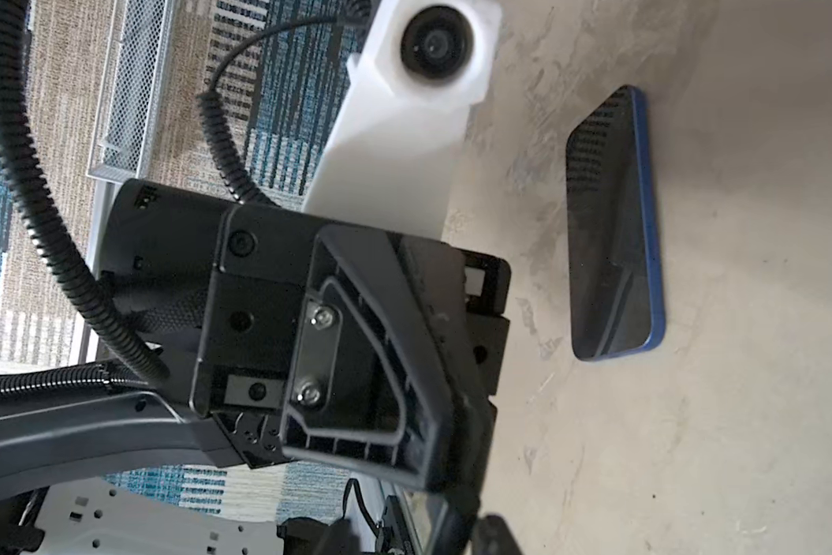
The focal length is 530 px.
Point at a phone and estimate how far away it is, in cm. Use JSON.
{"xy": [610, 186], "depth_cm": 32.6}
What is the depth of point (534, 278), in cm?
41.2
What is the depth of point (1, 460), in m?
0.291
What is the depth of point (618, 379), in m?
0.301
